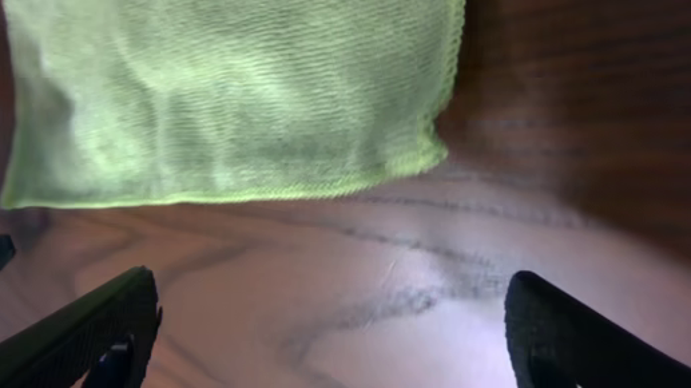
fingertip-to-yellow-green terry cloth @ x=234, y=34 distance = 109 millimeters
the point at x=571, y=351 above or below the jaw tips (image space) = below
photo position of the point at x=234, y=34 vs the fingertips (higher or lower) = higher
